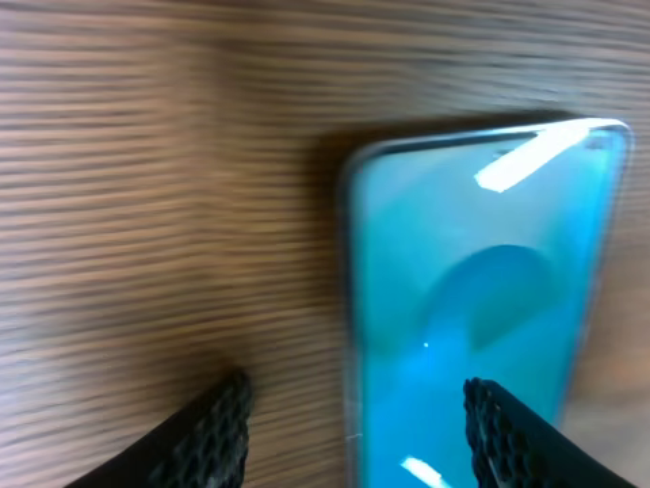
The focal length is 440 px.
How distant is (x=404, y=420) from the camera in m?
0.111

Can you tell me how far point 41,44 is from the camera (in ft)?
0.212

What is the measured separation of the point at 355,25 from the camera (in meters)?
0.076

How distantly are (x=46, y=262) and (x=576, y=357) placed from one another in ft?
0.487

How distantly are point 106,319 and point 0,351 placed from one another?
0.017 m

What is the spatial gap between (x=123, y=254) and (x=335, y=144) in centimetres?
4.2

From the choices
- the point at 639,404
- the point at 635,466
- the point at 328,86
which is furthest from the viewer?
the point at 635,466

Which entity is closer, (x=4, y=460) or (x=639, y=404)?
(x=4, y=460)

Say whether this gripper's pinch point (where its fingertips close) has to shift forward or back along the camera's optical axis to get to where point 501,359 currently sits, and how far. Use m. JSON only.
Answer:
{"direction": "forward", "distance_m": 0.019}

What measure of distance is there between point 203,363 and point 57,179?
0.044m

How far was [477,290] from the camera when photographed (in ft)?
0.331

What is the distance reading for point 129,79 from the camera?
0.069 m

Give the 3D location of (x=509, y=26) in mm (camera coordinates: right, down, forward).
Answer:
(38, -44, 86)

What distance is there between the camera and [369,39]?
7.8cm

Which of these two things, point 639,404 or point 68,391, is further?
point 639,404

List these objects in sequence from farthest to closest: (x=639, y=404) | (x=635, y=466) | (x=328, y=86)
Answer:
(x=635, y=466), (x=639, y=404), (x=328, y=86)

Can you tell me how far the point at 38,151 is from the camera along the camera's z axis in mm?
69

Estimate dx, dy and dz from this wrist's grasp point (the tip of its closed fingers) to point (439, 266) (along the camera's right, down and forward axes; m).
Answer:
(0.018, -0.029, 0.000)

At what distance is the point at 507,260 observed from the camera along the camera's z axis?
0.100m

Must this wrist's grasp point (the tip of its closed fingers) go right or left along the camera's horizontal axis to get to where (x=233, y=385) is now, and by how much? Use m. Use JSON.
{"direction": "left", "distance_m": 0.026}

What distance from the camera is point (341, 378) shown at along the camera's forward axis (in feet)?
0.351

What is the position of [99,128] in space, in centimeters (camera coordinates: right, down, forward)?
(-3.5, -1.8, 7.1)

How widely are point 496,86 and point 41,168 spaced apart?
0.085 meters

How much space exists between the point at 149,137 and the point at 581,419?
0.565ft

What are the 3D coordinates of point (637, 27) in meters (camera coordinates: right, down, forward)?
(0.074, -0.051, 0.096)

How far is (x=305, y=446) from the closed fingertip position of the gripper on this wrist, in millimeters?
27

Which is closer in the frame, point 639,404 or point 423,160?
point 423,160
